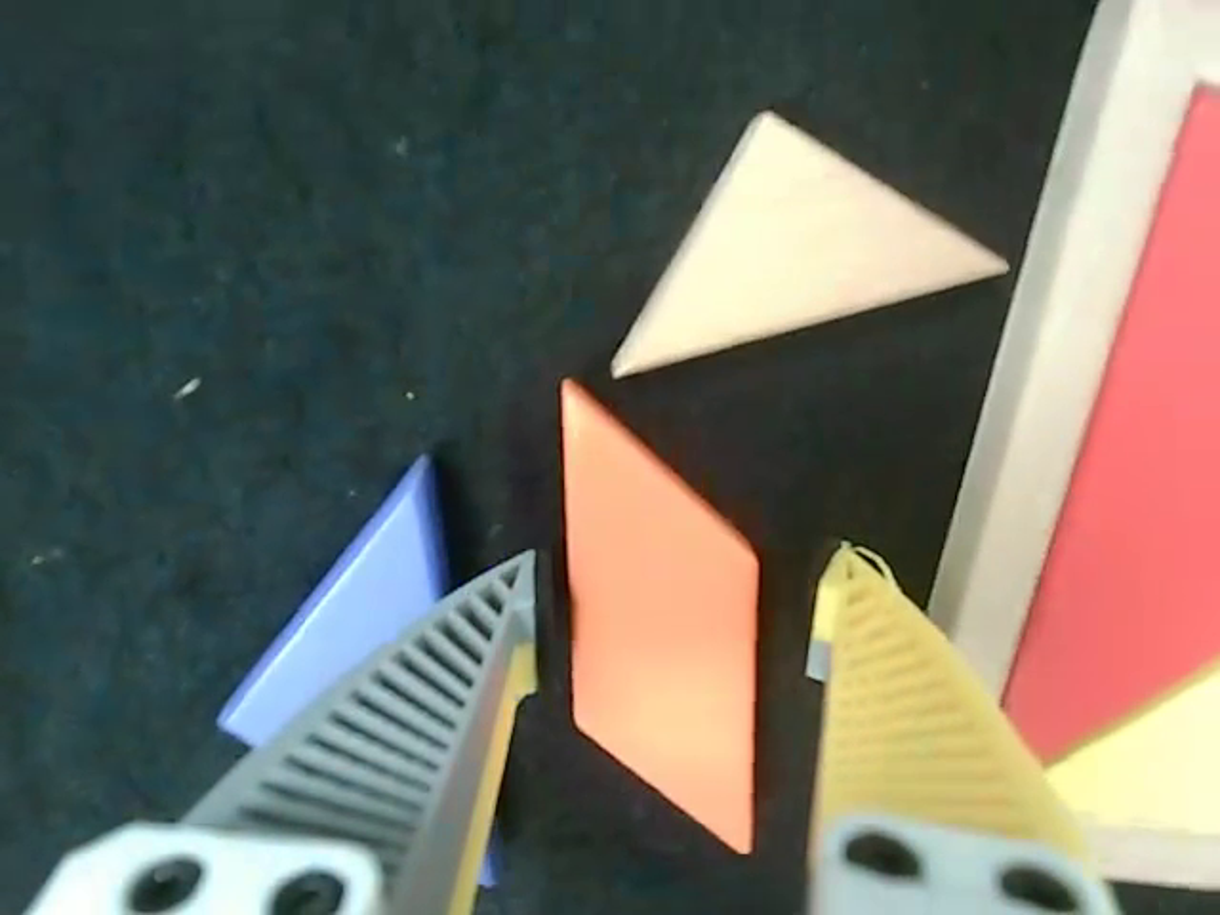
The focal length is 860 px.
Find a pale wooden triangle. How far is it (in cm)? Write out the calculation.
Position in the image: (801, 248)
Edge pixels: (755, 119), (811, 325)
Apparent span = sqrt((811 - 755)^2 + (325 - 119)^2) = 213 px
Real span ≈ 2.6 cm
Distance = focal length * real span / apparent span = 860 * 2.6 / 213 = 10.5 cm
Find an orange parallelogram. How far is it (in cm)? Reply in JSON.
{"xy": [658, 610], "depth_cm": 12.0}
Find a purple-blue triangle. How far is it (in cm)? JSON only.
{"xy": [353, 601], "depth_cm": 11.7}
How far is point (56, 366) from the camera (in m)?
0.113
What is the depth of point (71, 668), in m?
0.126
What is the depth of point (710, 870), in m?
0.138
